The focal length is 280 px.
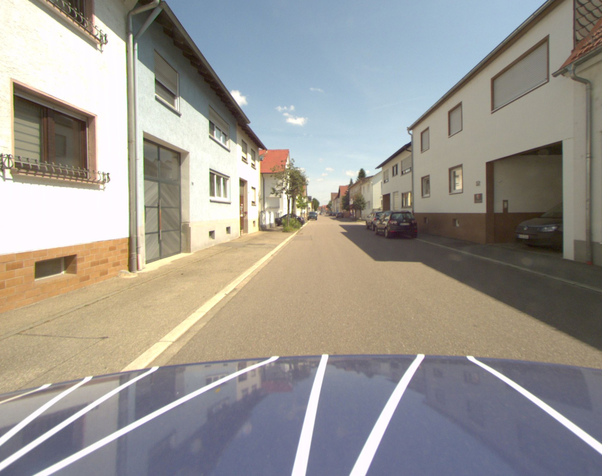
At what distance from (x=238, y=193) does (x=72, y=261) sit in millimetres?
11296

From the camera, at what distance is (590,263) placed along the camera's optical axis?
6571 millimetres

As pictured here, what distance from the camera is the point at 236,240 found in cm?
1605

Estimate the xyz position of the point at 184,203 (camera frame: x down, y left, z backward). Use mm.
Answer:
(-1246, 4013, -10261)

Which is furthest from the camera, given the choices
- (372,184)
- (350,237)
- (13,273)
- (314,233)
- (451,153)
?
(372,184)

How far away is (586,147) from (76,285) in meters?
12.0

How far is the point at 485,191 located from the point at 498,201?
0.68 meters

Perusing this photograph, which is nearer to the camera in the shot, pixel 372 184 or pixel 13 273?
pixel 13 273

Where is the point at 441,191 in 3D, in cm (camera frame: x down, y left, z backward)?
(-260, -788, -1501)

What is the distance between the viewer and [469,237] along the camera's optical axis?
12.3m

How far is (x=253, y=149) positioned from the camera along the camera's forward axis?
2035 centimetres

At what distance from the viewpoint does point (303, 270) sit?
8.22 metres

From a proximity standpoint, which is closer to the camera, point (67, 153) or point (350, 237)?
point (67, 153)

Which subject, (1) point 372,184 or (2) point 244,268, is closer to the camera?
(2) point 244,268

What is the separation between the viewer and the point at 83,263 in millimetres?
5920

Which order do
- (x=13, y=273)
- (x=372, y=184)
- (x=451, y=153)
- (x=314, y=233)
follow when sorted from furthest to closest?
(x=372, y=184)
(x=314, y=233)
(x=451, y=153)
(x=13, y=273)

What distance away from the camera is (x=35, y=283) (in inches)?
207

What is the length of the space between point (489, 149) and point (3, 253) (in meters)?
13.8

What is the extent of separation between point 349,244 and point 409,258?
170 inches

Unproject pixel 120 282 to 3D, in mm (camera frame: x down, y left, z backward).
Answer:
(940, 3971, -6812)

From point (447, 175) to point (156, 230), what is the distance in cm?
1355

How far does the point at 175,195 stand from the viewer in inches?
391

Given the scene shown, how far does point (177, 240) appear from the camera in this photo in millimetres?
10215
